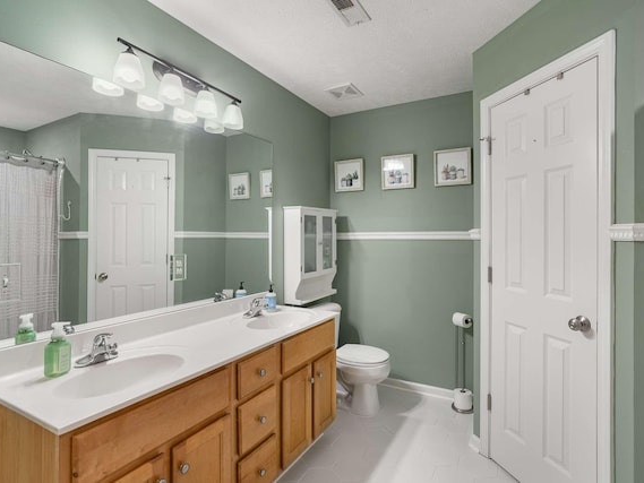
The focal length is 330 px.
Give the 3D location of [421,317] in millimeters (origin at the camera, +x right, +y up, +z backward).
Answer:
(862, -654, -2838)

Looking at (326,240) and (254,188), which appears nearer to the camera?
(254,188)

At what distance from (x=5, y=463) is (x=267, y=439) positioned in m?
0.94

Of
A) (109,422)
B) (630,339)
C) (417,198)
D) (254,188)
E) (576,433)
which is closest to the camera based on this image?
(109,422)

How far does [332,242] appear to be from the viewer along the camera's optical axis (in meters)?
3.00

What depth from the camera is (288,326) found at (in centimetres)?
202

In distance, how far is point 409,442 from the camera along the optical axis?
218 cm

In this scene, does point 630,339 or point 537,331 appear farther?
point 537,331

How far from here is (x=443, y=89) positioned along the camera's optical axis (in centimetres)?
262

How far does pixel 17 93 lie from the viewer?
1.28 m

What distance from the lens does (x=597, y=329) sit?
54.7 inches

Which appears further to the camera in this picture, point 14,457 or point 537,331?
point 537,331

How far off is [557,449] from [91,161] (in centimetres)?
255

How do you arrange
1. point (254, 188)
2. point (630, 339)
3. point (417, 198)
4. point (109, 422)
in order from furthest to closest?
1. point (417, 198)
2. point (254, 188)
3. point (630, 339)
4. point (109, 422)

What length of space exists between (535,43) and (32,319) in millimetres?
2588

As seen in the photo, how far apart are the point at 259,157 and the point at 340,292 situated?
4.92ft

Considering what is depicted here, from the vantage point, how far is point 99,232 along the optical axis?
59.9 inches

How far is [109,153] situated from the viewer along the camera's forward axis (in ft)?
5.16

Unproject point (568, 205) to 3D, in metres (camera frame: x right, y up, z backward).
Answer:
(1.15, 0.17, -1.51)

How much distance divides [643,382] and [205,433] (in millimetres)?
1673

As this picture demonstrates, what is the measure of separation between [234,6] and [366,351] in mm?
2409

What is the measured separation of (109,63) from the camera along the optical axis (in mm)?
1507

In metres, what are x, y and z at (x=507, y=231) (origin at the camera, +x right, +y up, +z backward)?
(1.05, 0.06, -1.85)
